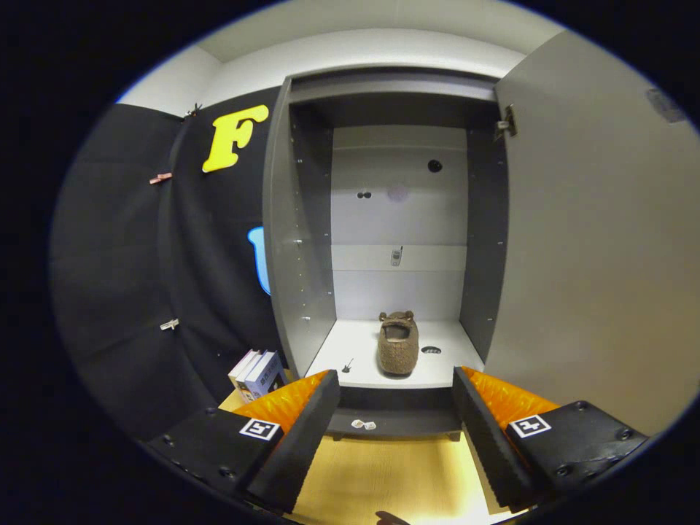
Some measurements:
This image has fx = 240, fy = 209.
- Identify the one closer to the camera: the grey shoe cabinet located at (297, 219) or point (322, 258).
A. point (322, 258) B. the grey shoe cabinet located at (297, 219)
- B.
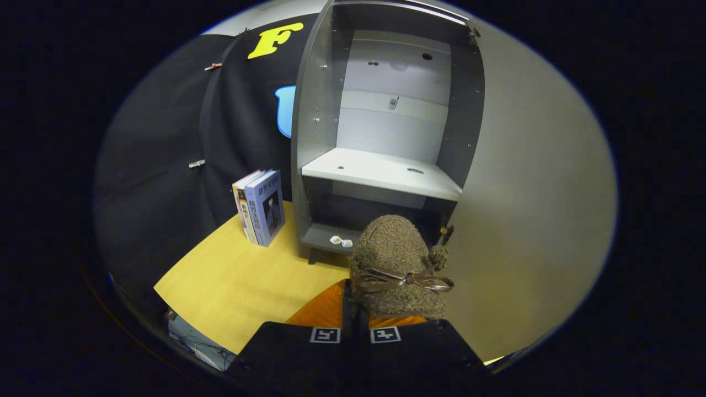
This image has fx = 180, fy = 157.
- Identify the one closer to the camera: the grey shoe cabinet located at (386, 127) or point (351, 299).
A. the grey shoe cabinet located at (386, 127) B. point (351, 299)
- B.
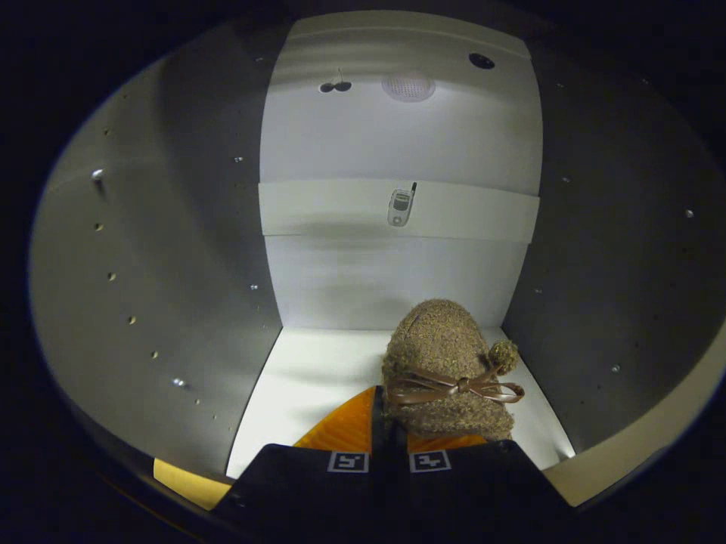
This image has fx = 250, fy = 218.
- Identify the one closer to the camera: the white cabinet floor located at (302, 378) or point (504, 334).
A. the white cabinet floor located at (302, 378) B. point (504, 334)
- A.
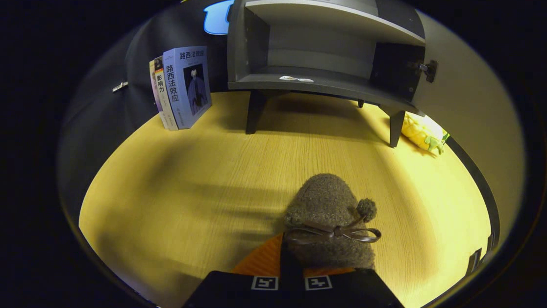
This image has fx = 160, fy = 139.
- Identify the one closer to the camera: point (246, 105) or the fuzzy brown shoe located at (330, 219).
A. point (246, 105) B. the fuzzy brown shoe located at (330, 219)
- B.
